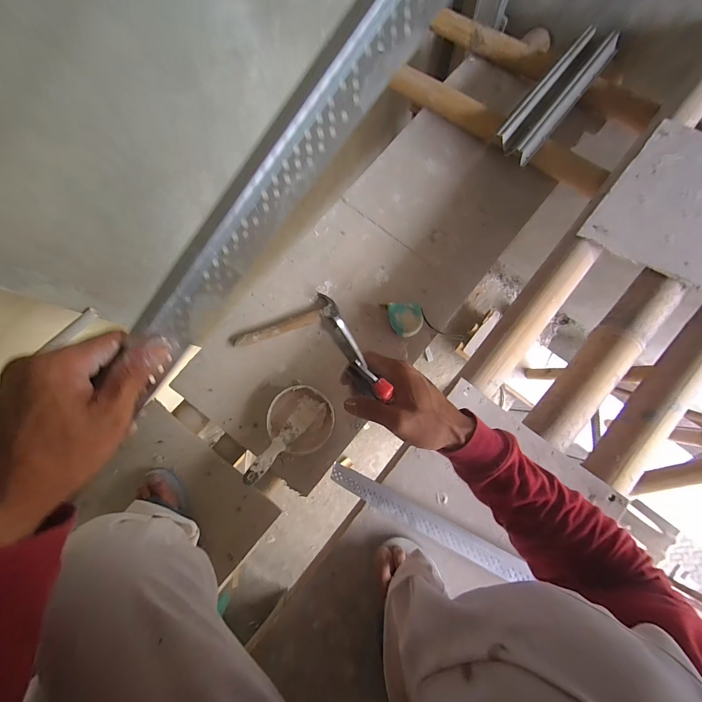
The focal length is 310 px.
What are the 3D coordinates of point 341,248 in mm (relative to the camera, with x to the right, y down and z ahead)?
(-24, -260, 775)

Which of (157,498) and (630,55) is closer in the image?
(157,498)

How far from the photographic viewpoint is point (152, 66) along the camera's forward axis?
43.2cm

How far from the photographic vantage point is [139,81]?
43.1 cm

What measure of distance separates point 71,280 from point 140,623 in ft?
1.788

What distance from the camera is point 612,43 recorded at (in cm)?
77.5

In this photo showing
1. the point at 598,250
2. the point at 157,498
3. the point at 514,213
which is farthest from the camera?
the point at 514,213

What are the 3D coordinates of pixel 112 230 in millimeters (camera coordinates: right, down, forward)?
(-418, -211, 535)

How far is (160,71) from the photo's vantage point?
442 mm

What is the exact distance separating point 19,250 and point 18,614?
0.490 meters

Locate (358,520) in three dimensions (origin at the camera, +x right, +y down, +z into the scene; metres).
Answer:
(0.012, 0.281, 0.505)

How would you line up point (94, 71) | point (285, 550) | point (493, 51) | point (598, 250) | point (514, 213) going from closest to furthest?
1. point (94, 71)
2. point (598, 250)
3. point (514, 213)
4. point (493, 51)
5. point (285, 550)

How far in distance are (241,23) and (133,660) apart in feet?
2.566

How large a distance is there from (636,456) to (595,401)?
94 millimetres

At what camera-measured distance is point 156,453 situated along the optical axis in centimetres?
70.3

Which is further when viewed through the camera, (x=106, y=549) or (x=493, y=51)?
(x=493, y=51)

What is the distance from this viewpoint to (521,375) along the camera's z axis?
1.954m

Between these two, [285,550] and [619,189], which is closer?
[619,189]

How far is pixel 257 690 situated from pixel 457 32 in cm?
144.2

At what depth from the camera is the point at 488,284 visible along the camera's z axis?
2260mm

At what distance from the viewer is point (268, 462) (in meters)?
0.644

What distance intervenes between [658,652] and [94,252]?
779mm

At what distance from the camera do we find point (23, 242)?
44.8 centimetres
